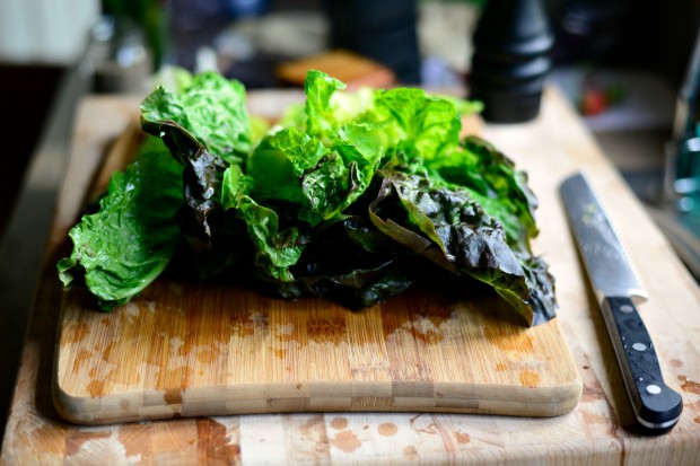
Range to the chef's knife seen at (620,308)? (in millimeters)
about 803 mm
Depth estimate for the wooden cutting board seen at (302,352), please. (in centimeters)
about 75.8 cm
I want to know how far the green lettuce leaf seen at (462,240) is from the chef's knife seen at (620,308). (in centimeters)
about 11.7 cm
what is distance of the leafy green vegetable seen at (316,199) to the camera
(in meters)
about 0.750 m
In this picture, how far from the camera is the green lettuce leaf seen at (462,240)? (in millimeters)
about 757 mm
